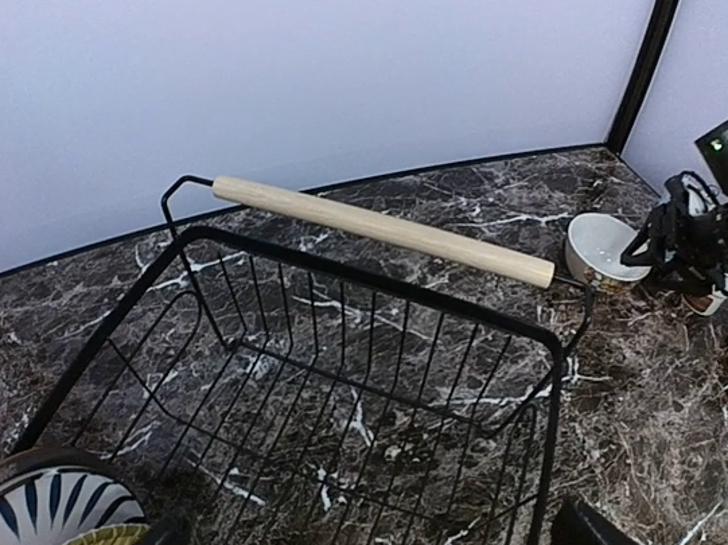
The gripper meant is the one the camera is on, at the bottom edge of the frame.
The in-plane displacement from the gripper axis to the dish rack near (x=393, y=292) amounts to 14 mm to the right and 52 mm down.
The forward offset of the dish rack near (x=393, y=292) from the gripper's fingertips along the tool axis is 240 mm.
